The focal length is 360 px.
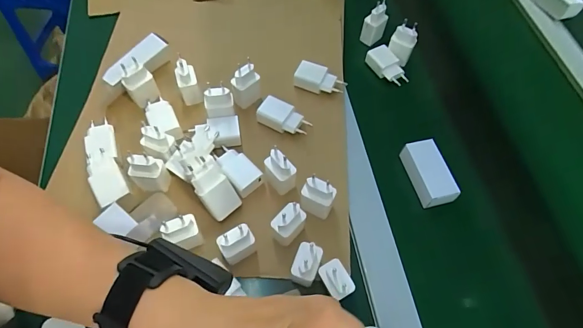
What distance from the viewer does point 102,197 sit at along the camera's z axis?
0.442 meters

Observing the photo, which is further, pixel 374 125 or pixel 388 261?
pixel 388 261

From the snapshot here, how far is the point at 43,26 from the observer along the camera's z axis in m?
1.198

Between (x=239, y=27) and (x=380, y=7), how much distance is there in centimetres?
26.7

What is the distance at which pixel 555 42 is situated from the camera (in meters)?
0.723

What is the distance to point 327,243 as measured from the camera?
464 millimetres

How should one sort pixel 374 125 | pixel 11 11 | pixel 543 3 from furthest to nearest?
pixel 11 11, pixel 543 3, pixel 374 125

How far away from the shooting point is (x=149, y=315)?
0.712 feet

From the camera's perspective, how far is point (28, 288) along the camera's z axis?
0.245 m

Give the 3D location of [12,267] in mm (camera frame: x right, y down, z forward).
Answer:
(-184, 68, 238)

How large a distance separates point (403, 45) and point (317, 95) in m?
0.176

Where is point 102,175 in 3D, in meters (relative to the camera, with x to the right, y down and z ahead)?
(-0.237, 0.014, 0.455)

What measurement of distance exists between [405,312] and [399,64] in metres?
0.504

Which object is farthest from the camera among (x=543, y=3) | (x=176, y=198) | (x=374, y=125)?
(x=543, y=3)

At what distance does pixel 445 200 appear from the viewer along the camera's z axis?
1.622ft

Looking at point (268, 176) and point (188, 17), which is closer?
point (268, 176)

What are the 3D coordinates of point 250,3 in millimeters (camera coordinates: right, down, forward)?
(-79, -307, 690)

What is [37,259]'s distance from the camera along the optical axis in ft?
0.802

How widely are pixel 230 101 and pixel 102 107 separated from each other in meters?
0.206

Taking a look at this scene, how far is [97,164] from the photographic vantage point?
1.528 feet

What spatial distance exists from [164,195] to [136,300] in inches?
10.38

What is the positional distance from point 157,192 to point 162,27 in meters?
0.407

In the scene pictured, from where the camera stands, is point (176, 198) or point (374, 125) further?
point (374, 125)
